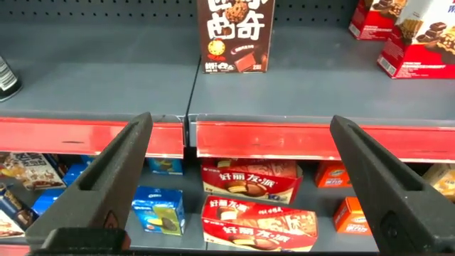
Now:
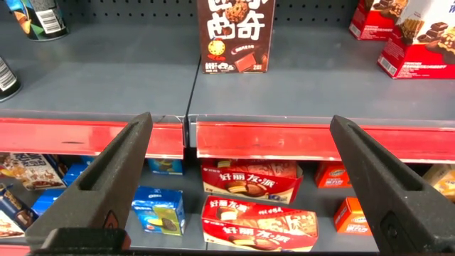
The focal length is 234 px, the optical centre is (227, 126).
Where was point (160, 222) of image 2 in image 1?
[160, 222]
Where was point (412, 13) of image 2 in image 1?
[411, 13]
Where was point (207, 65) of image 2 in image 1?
[207, 64]
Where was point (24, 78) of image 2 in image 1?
[25, 78]
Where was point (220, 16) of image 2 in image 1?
[220, 16]
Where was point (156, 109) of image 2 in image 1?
[156, 108]
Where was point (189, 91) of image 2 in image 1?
[189, 91]
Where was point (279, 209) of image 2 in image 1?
[279, 209]
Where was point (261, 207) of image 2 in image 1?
[261, 207]
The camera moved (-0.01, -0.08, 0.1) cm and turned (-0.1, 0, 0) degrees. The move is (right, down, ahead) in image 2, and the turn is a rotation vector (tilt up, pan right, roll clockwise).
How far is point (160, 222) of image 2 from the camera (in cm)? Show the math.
Same point in image 1: (160, 222)
Lens distortion: small
Corrected for the turn = (160, 222) rotated by (0.1, 0, 0) degrees = (160, 222)
Disparity in x = 160 − 160 = 0 px, too small to triangulate
Depth by eye ≈ 53.7 cm
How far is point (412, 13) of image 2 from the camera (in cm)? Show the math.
Same point in image 1: (411, 13)
Lens distortion: small
Corrected for the turn = (411, 13) rotated by (0.1, 0, 0) degrees = (411, 12)
Disparity in x = 411 − 412 = -1 px, too small to triangulate
Depth by eye ≈ 29.6 cm
